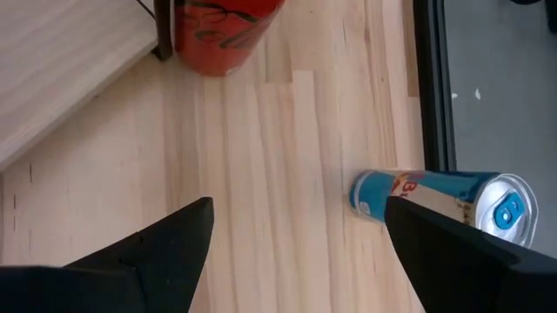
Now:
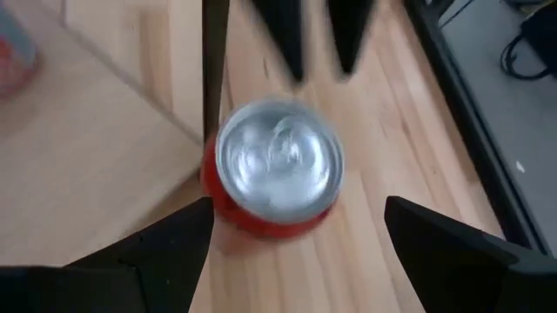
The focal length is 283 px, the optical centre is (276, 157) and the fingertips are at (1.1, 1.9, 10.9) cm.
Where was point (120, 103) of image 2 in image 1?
out of view
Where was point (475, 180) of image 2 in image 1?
[415, 94]
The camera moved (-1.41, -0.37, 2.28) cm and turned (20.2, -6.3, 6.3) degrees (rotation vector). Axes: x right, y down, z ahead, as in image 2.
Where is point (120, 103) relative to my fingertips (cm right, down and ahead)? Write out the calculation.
Same point in image 1: out of view, so can't triangulate
Depth ~ 19.8 cm
Right of the camera = (x - centre x) * depth / focal length = (120 - 276) * 19.8 / 283 = -10.9 cm
Down from the camera = (y - centre y) * depth / focal length = (103 - 157) * 19.8 / 283 = -3.8 cm
Offset = (right, down, depth) - fingertips = (-10.9, -3.8, 19.8) - (1.1, 1.9, 10.9) = (-12.0, -5.7, 8.9) cm
Is that point where the fingertips would close? no
